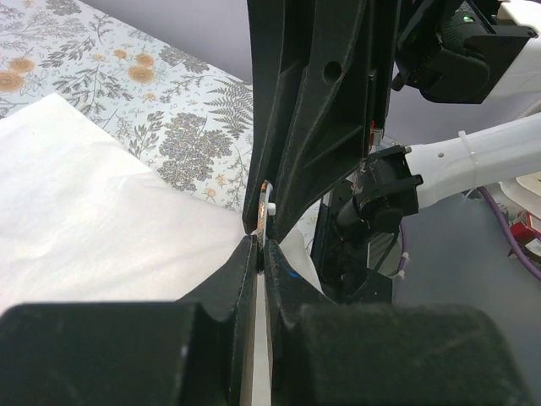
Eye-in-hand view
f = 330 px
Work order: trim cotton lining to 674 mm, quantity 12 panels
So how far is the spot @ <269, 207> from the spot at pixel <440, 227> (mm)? About 545 millimeters.
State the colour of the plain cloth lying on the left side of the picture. The plain cloth is white.
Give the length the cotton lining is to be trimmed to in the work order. The cotton lining is to be trimmed to 674 mm.
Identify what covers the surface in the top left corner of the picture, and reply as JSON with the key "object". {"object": "fabric with a botanical print"}
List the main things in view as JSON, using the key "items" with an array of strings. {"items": ["black gripper fingers", "white cloth", "plant-patterned fabric", "another robot arm with black and white parts", "purple cable", "grey floor"]}
